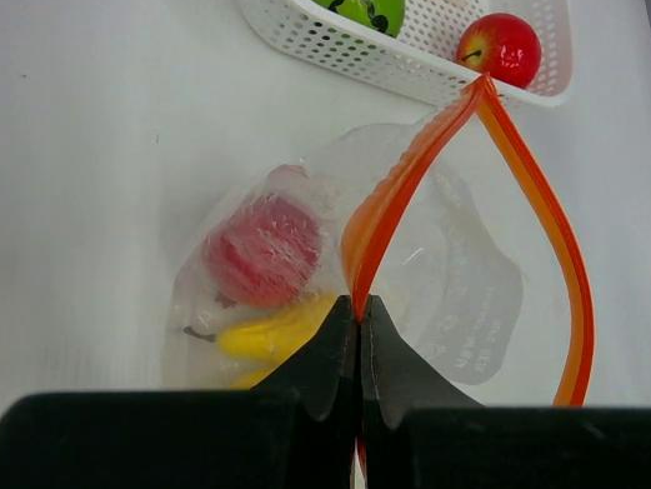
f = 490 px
Prompt: Determine the distance from pixel [9, 362] to pixel [625, 190]. (Unit: inches)
Response: 26.7

Prompt: How far is pixel [610, 209] from pixel [51, 133] (inches)?
Response: 23.6

Prompt: If I'm looking through this camera, how far away is pixel [51, 133] (inches)?
Response: 12.6

Prompt: I want to know how far pixel [303, 19] is from the camera. (Unit: inches)
Response: 13.7

Prompt: Say the depth of pixel [610, 209]. (Unit: inches)
Response: 23.3

